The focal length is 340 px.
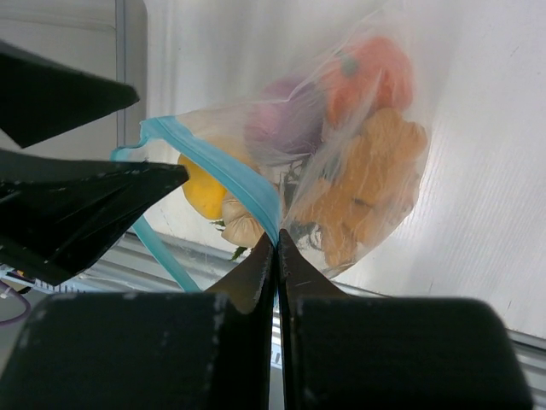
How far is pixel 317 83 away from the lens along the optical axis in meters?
0.361

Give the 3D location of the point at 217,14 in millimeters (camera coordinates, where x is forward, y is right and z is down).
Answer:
(381, -66, -212)

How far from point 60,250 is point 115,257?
0.352m

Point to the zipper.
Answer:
(217, 167)

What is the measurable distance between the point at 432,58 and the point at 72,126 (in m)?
0.340

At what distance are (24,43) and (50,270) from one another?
41.7 cm

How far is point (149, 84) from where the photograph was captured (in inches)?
16.39

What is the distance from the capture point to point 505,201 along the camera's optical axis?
14.34 inches

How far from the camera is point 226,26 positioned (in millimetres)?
383

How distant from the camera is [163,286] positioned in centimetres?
47.7

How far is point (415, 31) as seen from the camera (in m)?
0.346

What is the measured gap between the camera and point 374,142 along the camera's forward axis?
29.9cm

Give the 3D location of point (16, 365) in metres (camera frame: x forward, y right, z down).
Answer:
(0.032, -0.025, 0.016)

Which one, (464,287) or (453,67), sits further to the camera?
(464,287)

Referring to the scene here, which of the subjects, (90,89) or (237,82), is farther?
(237,82)

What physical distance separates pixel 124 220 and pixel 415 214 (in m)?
0.319

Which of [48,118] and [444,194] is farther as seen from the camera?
[444,194]

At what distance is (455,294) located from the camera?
39.9 cm
